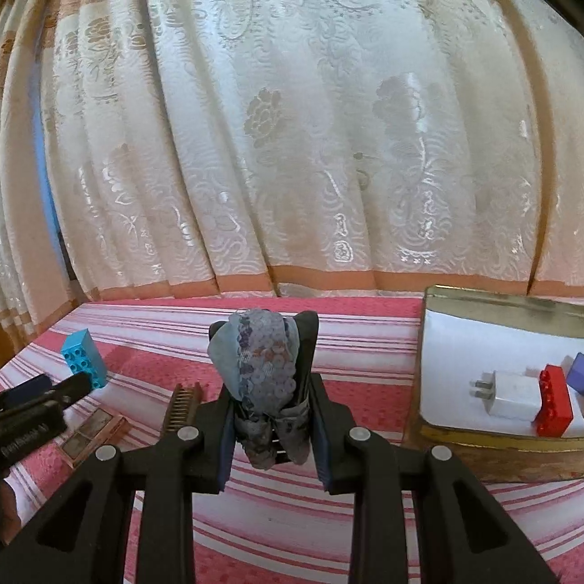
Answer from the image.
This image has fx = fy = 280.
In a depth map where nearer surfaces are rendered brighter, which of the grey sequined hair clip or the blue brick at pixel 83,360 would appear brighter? the grey sequined hair clip
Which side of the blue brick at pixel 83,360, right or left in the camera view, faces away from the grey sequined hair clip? left
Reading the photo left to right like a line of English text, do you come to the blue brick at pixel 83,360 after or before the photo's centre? before
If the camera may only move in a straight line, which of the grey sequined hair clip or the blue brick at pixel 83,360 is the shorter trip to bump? the grey sequined hair clip
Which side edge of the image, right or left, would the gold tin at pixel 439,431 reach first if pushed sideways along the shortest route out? right
